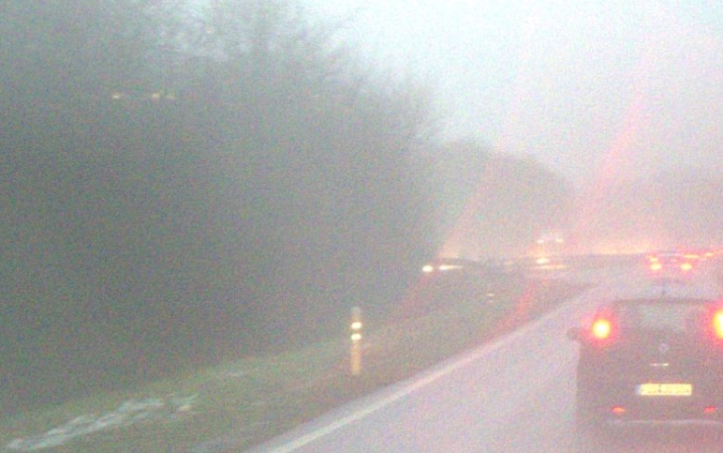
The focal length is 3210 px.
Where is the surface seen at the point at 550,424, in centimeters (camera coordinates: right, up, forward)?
(174, -181, 2966)

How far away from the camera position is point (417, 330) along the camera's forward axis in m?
45.6

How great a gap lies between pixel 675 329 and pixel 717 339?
0.47 m

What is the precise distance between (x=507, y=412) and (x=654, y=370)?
1.40 metres

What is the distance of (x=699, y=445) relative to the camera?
2957cm

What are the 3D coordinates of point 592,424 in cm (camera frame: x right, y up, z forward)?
(213, -181, 2964)

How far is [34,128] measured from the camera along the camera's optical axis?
46.3 meters

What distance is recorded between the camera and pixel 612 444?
97.1 feet

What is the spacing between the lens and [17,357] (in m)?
48.3

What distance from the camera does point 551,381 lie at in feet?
98.0

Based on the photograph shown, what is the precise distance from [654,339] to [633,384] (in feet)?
1.55

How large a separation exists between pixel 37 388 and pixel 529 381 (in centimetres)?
1805

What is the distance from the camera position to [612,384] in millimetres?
29578

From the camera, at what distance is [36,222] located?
150 feet

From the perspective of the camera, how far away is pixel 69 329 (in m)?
48.8

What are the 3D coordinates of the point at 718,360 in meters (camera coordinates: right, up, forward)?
(3.29, -1.22, 29.60)

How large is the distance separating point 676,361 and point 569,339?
1005 mm
